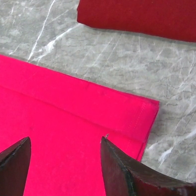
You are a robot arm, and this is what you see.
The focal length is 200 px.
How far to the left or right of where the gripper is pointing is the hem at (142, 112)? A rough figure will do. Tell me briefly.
Probably 9 cm to the right.
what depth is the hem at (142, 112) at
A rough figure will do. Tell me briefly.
23 cm.
